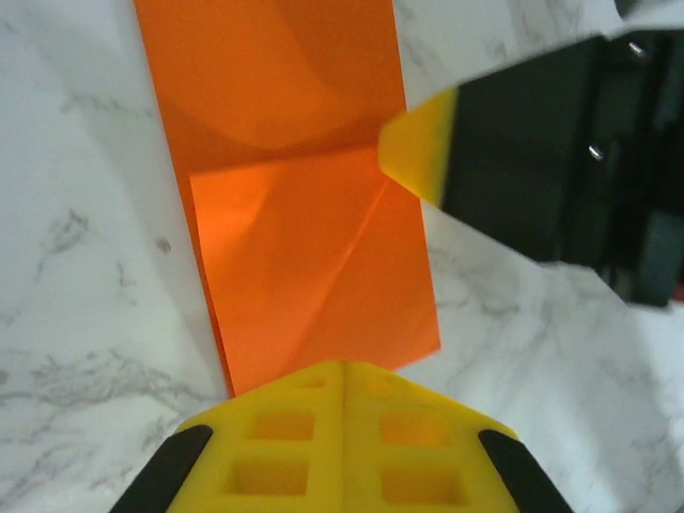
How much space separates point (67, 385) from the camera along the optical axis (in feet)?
0.407

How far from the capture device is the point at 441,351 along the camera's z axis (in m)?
0.196

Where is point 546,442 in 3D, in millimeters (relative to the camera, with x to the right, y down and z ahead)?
(120, 110, 241)

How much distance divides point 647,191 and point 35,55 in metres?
0.168

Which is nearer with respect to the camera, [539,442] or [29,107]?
[29,107]

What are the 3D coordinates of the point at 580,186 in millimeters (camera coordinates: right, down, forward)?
(64, -18, 111)

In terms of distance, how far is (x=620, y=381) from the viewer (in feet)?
0.911

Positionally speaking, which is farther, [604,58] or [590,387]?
[590,387]

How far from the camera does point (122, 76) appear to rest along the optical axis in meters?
0.126

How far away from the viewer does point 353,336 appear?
6.71 inches

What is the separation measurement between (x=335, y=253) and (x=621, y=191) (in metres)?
0.095

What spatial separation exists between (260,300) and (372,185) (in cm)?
6.4

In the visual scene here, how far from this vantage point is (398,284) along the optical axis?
0.591ft

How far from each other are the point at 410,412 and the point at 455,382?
0.476 ft

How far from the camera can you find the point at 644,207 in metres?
0.103

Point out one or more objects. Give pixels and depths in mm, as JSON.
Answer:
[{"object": "paper", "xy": [305, 224], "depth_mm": 155}]

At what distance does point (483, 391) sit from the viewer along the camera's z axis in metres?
0.212

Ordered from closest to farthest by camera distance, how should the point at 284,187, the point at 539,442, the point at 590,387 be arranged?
the point at 284,187 → the point at 539,442 → the point at 590,387
